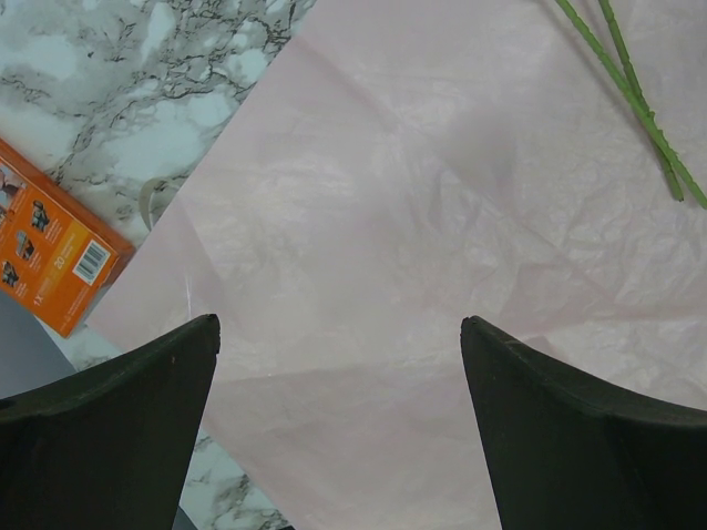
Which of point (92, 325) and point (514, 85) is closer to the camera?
point (514, 85)

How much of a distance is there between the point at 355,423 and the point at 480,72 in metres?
0.279

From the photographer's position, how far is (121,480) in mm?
89

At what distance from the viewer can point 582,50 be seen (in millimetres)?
271

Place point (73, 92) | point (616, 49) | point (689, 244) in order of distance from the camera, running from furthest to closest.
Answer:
1. point (73, 92)
2. point (689, 244)
3. point (616, 49)

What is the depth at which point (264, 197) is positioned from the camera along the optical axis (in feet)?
1.075

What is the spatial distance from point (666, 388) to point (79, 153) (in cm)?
49.0

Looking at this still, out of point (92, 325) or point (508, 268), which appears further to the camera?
point (92, 325)

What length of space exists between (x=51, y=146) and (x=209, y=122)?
0.136 m

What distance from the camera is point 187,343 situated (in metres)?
0.123

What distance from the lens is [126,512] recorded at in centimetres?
9.0

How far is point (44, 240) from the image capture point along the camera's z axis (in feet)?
1.107

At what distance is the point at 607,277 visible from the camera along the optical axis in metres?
0.306

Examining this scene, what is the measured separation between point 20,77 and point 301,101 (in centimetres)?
22.1

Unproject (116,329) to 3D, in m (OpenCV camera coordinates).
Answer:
(-0.188, 0.051, 0.342)

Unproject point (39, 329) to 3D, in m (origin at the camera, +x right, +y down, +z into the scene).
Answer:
(-0.292, 0.060, 0.400)

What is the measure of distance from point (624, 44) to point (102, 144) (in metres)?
0.371

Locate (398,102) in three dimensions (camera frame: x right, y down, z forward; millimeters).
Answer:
(31, -111, 296)

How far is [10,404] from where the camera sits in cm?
7.7

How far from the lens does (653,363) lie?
0.321 m

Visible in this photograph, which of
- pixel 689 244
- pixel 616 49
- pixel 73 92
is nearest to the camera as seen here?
pixel 616 49

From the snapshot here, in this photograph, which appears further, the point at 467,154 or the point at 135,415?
the point at 467,154

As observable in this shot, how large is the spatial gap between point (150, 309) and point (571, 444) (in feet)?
1.091
